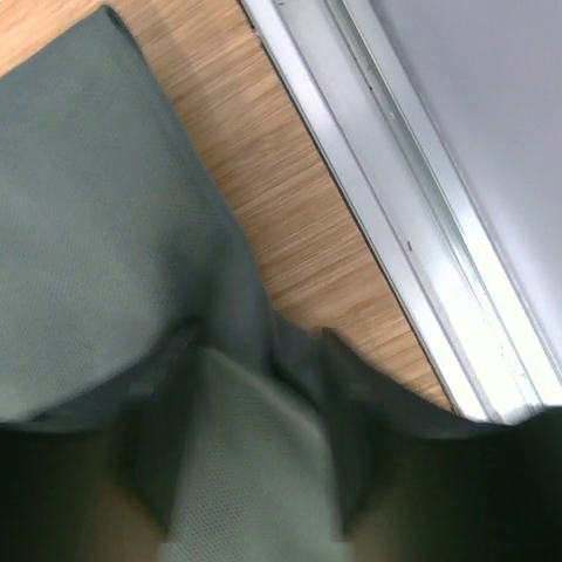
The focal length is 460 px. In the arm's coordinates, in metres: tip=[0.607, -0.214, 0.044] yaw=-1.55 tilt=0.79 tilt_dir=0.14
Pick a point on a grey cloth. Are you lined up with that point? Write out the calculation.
Grey cloth: pixel (63, 228)
Where the gripper would land if lowered vertically: (258, 330)
Error right in the image ~ -0.069 m
Error up in the image ~ 0.034 m
Image right, in the arm's axes = (cos(yaw), sin(yaw)) = (cos(-1.55), sin(-1.55)) = (0.021, -1.000)
Image up, in the arm's axes = (-sin(yaw), cos(yaw)) = (1.000, 0.021)
Move = error right * image right + error up * image up = -0.069 * (0.021, -1.000) + 0.034 * (1.000, 0.021) = (0.033, 0.070) m
New position = tip + move = (0.607, -0.214) + (0.033, 0.070) = (0.640, -0.144) m
Distance to move = sqrt(0.033**2 + 0.070**2) = 0.077 m
Lined up (within 0.02 m)? 0.077 >= 0.02, so no
